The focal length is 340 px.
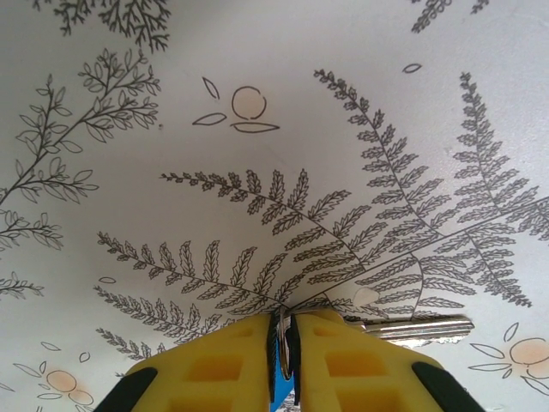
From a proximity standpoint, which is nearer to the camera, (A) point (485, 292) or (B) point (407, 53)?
(B) point (407, 53)

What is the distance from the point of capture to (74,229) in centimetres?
9.2

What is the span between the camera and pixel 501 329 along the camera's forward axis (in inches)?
3.50

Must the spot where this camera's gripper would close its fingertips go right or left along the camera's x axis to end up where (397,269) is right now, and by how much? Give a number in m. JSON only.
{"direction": "right", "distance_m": 0.029}

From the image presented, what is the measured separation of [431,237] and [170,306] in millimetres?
76

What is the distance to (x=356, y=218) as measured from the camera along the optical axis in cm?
8.0

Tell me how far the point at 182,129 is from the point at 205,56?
0.02m

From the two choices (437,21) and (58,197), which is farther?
(58,197)

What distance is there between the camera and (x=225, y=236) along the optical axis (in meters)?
0.09

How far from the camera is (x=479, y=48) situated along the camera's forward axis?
62 mm

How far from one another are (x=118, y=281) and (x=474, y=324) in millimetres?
101

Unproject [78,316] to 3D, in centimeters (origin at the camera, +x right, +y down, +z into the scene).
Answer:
(-6.4, 3.5, 10.7)

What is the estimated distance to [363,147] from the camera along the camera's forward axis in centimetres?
7.3

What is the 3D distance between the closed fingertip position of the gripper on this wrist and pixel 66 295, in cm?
6.9

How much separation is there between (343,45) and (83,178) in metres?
0.07

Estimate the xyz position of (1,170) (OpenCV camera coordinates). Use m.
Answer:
(-0.073, -0.009, 0.087)

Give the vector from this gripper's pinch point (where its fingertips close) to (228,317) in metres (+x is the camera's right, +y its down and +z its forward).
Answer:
(-0.016, -0.002, 0.005)

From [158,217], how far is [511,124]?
0.08m

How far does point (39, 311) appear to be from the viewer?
10.8 cm

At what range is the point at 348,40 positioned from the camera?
64 millimetres

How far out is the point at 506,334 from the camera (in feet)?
0.29

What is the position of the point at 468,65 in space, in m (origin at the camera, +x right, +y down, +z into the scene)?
(0.037, -0.027, 0.064)

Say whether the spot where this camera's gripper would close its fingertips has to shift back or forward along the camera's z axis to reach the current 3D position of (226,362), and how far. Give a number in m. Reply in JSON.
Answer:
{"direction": "back", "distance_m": 0.024}

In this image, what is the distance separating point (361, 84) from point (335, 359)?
0.185 feet
